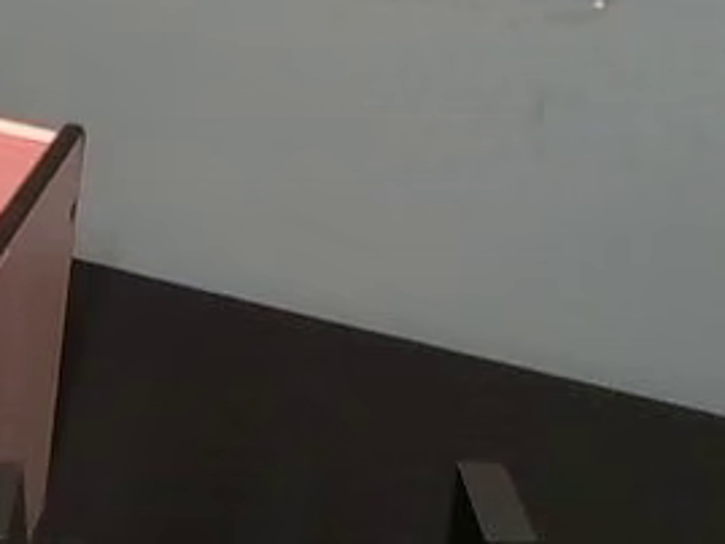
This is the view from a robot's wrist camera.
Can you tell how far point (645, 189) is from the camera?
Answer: 43.7 cm or so.
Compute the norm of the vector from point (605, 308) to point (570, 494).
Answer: Around 9.2 cm.
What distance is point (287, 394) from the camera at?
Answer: Estimated at 41.2 cm.
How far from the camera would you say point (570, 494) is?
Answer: Approximately 40.6 cm.
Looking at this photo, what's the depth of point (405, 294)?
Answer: 47.0 cm.
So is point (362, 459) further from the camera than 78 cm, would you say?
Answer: No.
